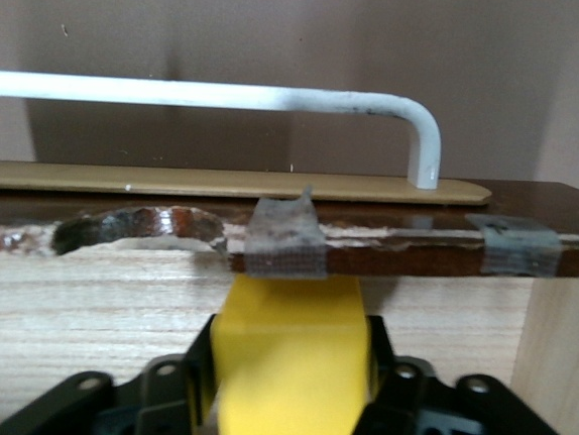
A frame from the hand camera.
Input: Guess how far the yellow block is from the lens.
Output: Roughly 12 cm.
